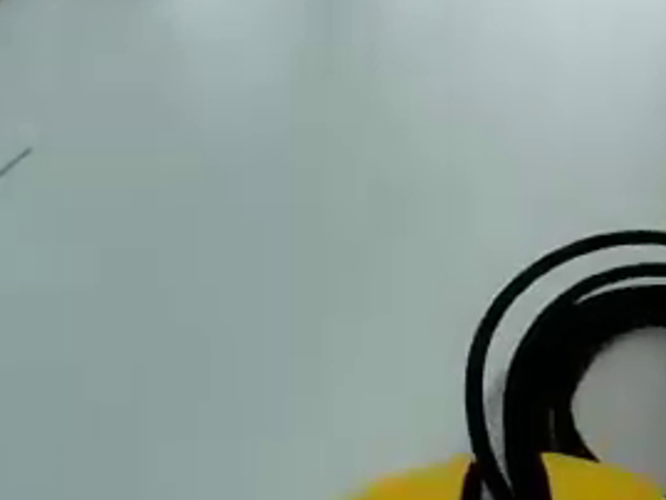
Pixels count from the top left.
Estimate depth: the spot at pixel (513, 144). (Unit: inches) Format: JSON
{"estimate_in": 8.5}
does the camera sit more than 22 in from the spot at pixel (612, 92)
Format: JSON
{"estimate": false}
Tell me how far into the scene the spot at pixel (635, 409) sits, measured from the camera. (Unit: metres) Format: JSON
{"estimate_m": 0.127}
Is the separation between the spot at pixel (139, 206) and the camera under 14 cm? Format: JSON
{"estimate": false}
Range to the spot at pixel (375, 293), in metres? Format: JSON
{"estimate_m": 0.173}
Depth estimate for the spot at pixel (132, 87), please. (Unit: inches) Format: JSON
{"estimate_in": 12.1}
